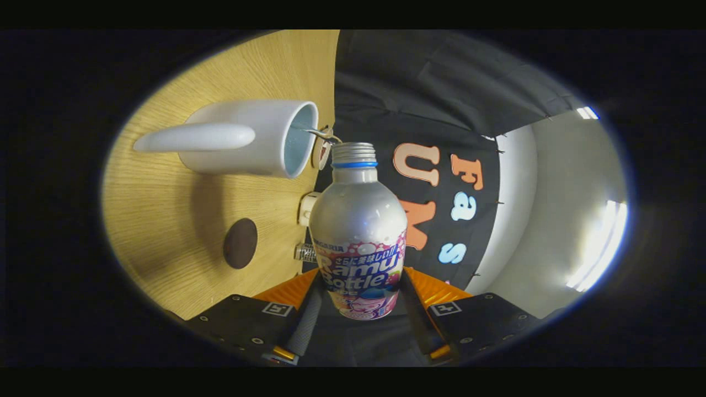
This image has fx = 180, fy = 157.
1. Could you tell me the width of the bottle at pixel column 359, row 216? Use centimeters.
Just about 5.7 centimeters.
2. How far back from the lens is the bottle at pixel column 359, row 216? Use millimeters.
I'd say 91 millimeters.
